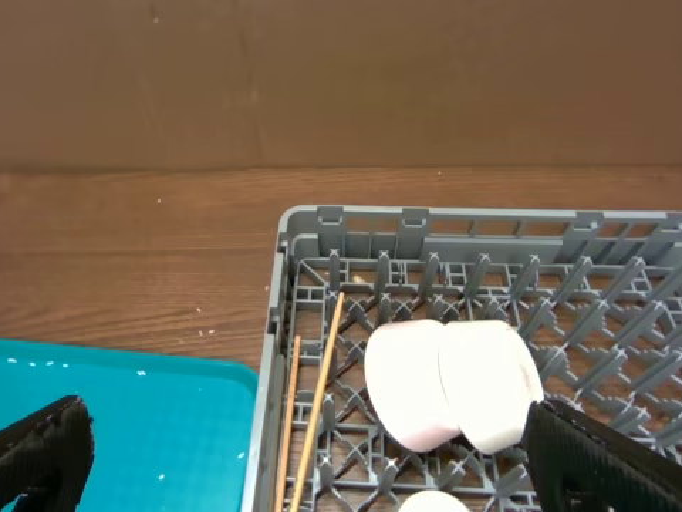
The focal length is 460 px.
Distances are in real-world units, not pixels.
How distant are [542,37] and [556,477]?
0.597 m

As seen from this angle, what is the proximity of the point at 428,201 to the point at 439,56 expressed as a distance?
19.5 centimetres

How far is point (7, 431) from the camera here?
0.233ft

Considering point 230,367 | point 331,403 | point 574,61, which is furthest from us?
point 574,61

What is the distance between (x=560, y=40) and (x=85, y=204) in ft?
2.232

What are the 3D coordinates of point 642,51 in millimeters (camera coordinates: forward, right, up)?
(579, 364, 247)

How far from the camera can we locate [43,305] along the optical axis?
1.840 ft

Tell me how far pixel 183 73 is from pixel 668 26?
0.584 meters

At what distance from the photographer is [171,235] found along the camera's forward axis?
63.3cm

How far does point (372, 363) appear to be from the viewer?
404mm

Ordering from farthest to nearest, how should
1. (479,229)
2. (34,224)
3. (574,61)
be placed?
(34,224)
(574,61)
(479,229)

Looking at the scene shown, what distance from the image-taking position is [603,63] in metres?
0.589

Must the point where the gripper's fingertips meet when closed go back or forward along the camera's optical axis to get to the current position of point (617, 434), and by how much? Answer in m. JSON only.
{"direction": "back", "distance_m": 0.017}

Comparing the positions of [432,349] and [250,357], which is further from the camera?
[250,357]

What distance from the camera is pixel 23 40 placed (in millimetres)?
546

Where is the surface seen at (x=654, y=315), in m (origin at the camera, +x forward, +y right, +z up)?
(0.501, 0.325, -0.061)

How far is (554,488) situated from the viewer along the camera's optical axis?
0.088 metres

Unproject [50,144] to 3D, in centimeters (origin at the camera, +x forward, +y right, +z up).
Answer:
(67.2, -44.5, 17.1)

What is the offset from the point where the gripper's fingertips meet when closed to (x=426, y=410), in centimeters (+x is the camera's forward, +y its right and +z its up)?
(28.9, 7.7, -9.2)

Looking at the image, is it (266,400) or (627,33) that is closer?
(266,400)

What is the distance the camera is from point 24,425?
7.3 centimetres

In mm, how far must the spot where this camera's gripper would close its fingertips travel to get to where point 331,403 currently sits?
362

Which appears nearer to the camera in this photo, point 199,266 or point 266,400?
point 266,400

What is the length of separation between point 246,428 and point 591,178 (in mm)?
598

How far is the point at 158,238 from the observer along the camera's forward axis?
0.629 m

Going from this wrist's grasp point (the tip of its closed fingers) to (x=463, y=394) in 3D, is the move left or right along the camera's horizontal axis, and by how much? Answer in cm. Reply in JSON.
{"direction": "right", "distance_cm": 10.6}

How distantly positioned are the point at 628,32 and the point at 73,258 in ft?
2.475
